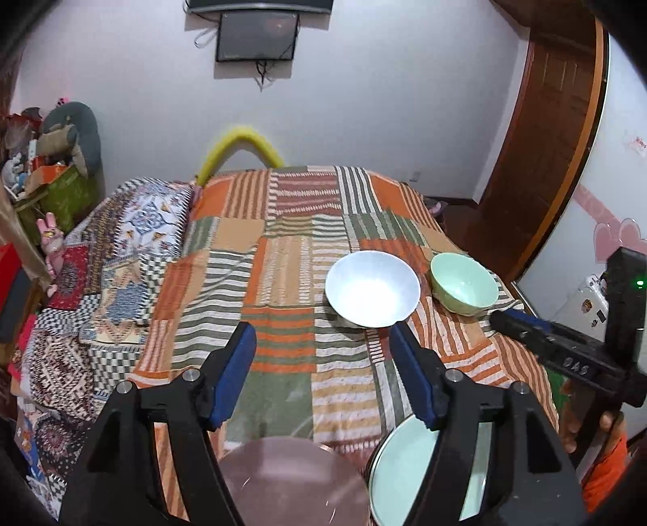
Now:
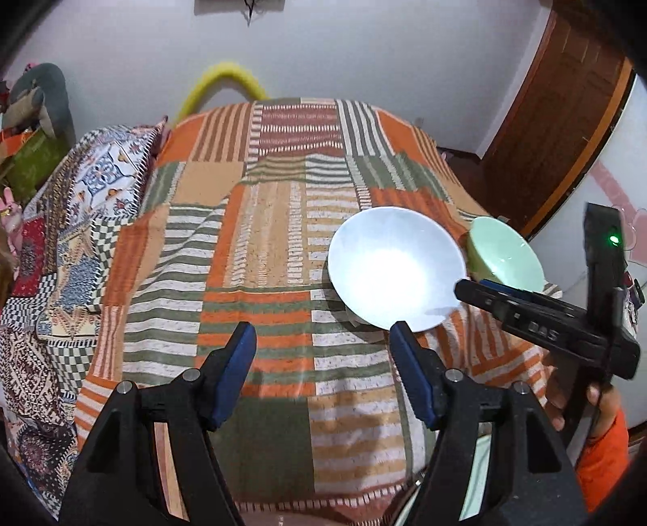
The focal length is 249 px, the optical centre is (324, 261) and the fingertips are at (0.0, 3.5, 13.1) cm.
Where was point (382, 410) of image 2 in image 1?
[362, 382]
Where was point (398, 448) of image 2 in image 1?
[374, 408]
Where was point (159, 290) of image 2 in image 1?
[207, 306]
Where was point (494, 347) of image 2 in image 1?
[454, 346]
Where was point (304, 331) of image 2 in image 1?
[310, 331]
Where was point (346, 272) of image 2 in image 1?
[339, 293]
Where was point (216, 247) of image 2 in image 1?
[249, 280]
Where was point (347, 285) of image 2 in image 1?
[338, 301]
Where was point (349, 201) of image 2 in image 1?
[344, 249]
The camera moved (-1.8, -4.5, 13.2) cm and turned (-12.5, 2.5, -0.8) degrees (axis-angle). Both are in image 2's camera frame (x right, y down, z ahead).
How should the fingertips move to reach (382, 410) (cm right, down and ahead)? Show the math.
Same point in image 1: (362, 382)
Lens distortion: too large to triangulate
Depth ≈ 19.2 cm
Right of the camera ≈ 5.2 cm
Down from the camera ≈ 13.5 cm
Offset = (right, down, depth) − fingertips = (5.2, 13.5, 19.2) − (0.0, 3.5, 13.1) = (5.2, 10.0, 6.1) cm
Between the fingers? no
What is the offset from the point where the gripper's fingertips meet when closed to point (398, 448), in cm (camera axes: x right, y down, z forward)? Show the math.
Same point in image 1: (374, 408)
Lens distortion: too large to triangulate
Depth ≈ 16.6 cm
Right of the camera ≈ 6.5 cm
Down from the camera ≈ 16.4 cm
Offset = (right, down, depth) − fingertips = (6.5, 16.4, 16.6) − (0.0, 3.5, 13.1) = (6.5, 12.9, 3.5) cm
Between the fingers? no
